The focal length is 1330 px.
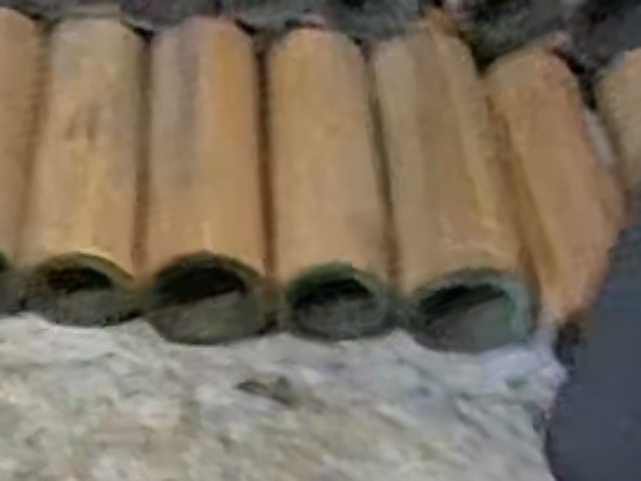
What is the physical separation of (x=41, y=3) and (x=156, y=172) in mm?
135

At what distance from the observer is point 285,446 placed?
0.55 meters

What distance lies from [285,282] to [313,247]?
0.096 ft

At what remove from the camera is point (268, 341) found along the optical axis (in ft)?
1.97

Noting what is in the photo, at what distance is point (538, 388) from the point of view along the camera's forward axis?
0.59 m

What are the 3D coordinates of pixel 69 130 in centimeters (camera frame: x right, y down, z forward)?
(-11.8, -5.2, 62.3)

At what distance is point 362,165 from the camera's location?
2.088 feet

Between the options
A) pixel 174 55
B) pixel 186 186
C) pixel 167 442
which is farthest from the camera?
pixel 174 55

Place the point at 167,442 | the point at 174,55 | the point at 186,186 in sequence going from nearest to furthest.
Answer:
1. the point at 167,442
2. the point at 186,186
3. the point at 174,55

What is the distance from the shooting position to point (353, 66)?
0.68 metres

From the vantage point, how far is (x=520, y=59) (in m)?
0.70

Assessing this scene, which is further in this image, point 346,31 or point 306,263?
point 346,31

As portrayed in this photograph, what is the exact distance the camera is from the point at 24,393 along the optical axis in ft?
1.81

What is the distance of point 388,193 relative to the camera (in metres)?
0.62

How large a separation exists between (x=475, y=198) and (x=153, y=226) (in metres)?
0.14

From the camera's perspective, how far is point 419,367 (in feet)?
1.97

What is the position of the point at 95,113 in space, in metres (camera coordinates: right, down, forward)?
(-0.107, -0.061, 0.632)

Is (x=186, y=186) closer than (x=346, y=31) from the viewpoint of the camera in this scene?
Yes

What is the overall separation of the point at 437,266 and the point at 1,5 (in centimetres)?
26.6

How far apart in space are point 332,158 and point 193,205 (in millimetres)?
80

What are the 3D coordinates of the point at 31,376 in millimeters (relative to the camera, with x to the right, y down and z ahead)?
(-123, 58, 560)

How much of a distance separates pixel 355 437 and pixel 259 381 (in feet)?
0.16
